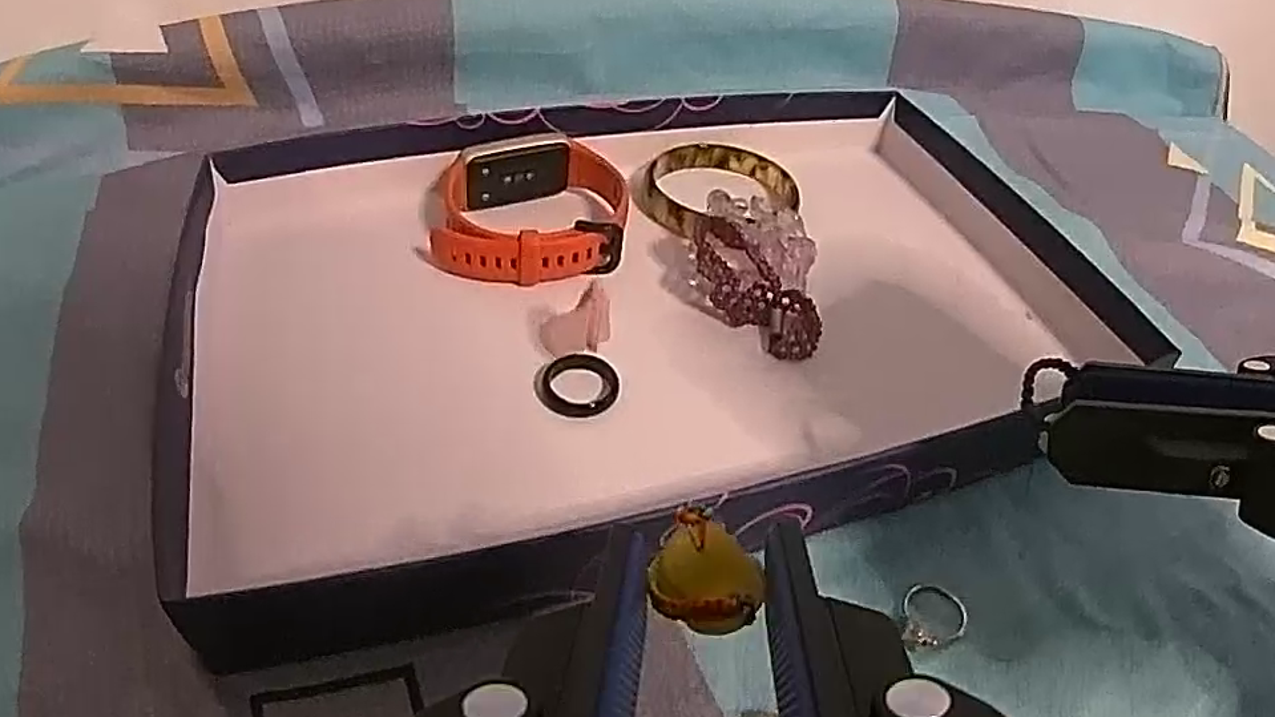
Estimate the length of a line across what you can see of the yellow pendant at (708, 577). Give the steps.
Actual size ≈ 1.6 cm
Opposite edges: (683, 625), (733, 534)
Apparent size = √((733 − 683)² + (625 − 534)²) = 104 px
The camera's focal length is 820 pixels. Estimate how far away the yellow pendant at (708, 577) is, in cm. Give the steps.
Distance from the camera = focal length × actual size / apparent size = 820 × 1.6 / 104 = 12.6 cm
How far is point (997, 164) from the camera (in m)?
0.388
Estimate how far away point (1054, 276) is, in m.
0.292
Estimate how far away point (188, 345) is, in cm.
19.6
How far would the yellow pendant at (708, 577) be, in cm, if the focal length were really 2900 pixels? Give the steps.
Distance from the camera = focal length × actual size / apparent size = 2900 × 1.6 / 104 = 44.6 cm
